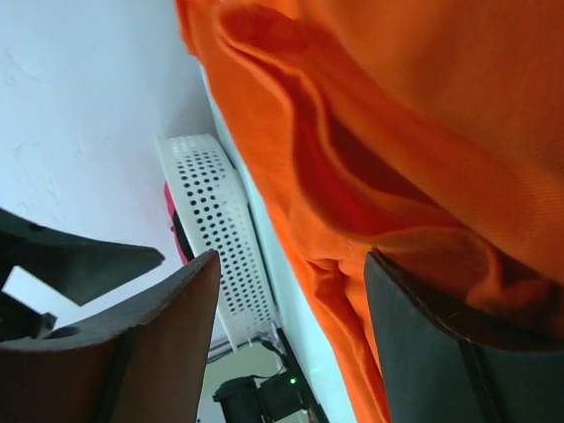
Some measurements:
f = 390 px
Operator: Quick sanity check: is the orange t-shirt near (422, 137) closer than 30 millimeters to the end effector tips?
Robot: Nope
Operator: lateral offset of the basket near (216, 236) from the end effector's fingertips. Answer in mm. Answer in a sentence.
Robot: That's 94 millimeters left.
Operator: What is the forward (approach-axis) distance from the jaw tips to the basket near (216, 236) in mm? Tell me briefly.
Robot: About 200 millimeters along the axis.
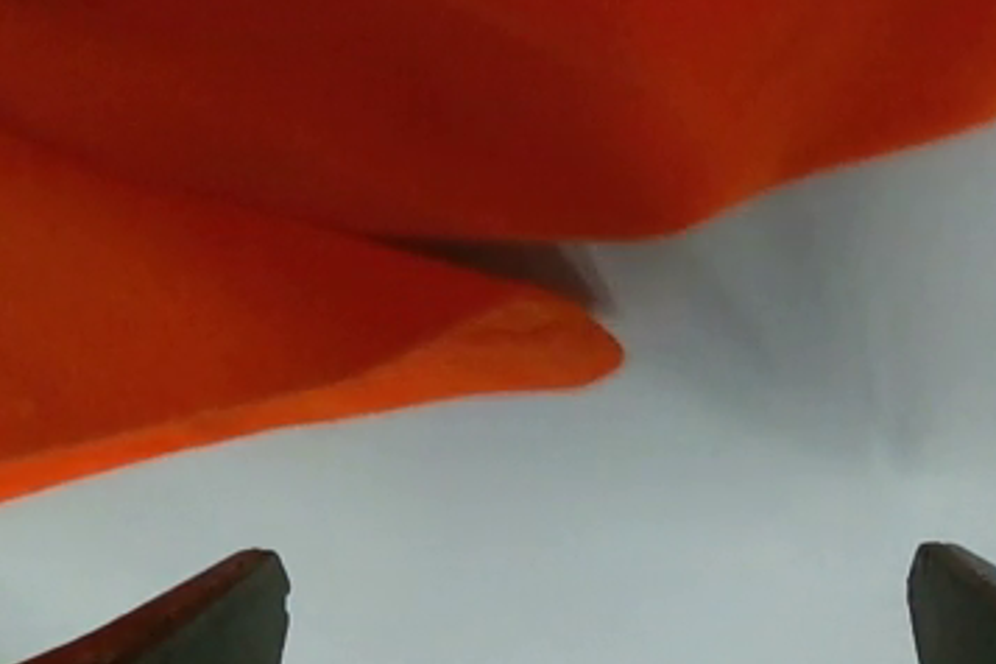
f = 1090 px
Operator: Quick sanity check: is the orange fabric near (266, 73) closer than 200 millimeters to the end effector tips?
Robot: Yep
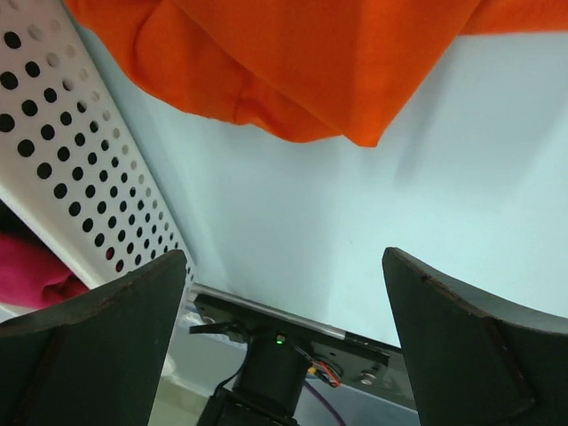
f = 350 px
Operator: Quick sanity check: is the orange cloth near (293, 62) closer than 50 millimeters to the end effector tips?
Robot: Nope
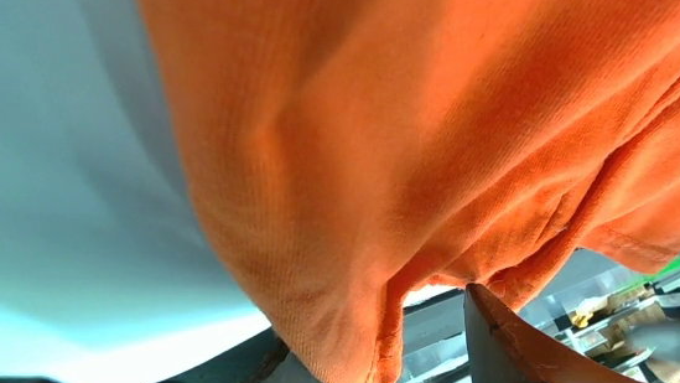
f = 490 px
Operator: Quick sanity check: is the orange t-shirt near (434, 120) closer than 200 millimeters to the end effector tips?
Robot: Yep
